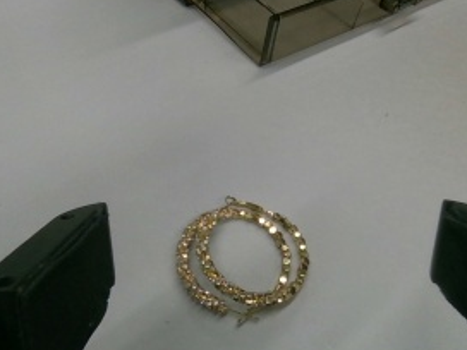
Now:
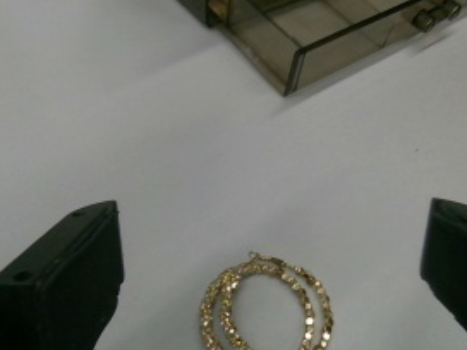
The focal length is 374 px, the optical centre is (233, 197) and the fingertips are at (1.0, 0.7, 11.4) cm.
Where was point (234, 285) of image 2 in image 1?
[211, 225]
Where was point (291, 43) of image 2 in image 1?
[265, 10]
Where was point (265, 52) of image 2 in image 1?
[241, 26]
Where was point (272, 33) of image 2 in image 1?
[248, 6]
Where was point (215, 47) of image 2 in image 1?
[193, 23]
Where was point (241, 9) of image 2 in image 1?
out of view
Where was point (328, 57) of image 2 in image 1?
[301, 33]
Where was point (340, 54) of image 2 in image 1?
[313, 31]
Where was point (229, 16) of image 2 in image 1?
out of view
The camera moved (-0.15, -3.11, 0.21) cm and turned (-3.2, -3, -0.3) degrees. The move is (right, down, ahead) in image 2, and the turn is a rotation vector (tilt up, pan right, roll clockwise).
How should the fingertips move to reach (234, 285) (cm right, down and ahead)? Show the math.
Match in image 1: (211, 225)
Lens distortion: small
Corrected for the turn = (211, 225) rotated by (3.2, 3, 0.3) degrees = (231, 204)
Parallax in y = 204 - 285 = -81 px
Pixels from centre = 204 - 197 = 7 px
Depth = (focal length * move down - pixels from centre * move ahead) / parallax = (374 * (-3.11) - 7 * 0.21) / (-81) = (-1163.14 - 1.47) / (-81) = -1164.61 / (-81) = 14.4 cm
Right of the camera = (x - centre x) * depth / focal length = (234 - 233) * 14.4 / 374 = 0.0 cm
Down from the camera = (y - centre y) * depth / focal length = (285 - 197) * 14.4 / 374 = 3.4 cm
Offset = (right, down, depth) - fingertips = (0.0, 3.4, 14.4) - (1.0, 0.7, 11.4) = (-1.0, 2.7, 3.0) cm
Between the fingers? no
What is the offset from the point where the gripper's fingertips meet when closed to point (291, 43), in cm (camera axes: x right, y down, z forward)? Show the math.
Match in image 1: (265, 10)
Lens distortion: small
Corrected for the turn = (265, 10) rotated by (3.2, 3, 0.3) degrees = (287, -18)
Parallax in y = -18 - 43 = -61 px
Pixels from centre = -18 - 197 = -215 px
Depth = (focal length * move down - pixels from centre * move ahead) / parallax = (374 * (-3.11) - (-215) * 0.21) / (-61) = (-1163.14 - (-45.15)) / (-61) = -1117.99 / (-61) = 18.3 cm
Right of the camera = (x - centre x) * depth / focal length = (291 - 233) * 18.3 / 374 = 2.8 cm
Down from the camera = (y - centre y) * depth / focal length = (43 - 197) * 18.3 / 374 = -7.5 cm
Offset = (right, down, depth) - fingertips = (2.8, -7.5, 18.3) - (1.0, 0.7, 11.4) = (1.8, -8.2, 6.9) cm
Between the fingers? no
